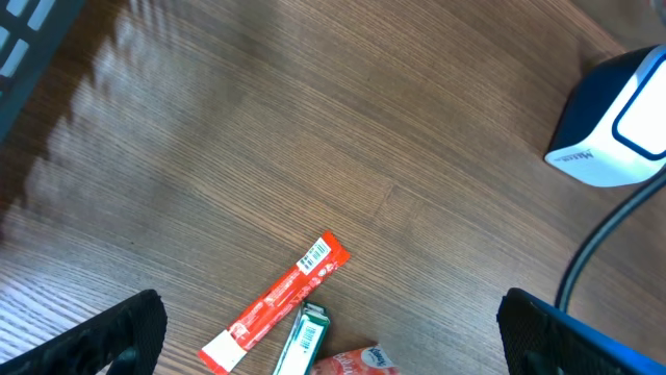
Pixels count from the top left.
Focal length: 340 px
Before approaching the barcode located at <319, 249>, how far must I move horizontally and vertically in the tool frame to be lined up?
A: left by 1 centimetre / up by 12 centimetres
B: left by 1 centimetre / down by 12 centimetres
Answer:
B
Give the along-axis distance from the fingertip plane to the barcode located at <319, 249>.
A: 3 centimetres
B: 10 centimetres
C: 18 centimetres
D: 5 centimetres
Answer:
C
